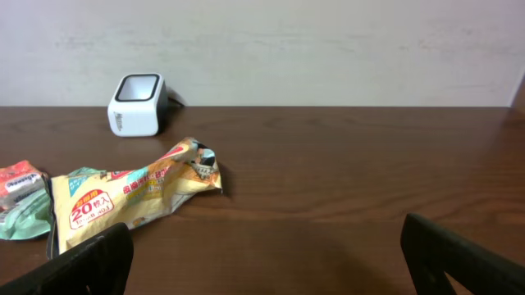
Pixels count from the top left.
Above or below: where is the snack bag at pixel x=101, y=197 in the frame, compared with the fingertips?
Above.

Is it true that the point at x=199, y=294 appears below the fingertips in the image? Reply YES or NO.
YES.

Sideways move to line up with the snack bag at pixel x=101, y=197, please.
Left: 6.1 inches.

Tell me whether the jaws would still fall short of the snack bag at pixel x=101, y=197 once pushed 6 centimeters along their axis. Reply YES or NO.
YES.

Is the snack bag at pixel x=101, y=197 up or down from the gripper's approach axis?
Down.

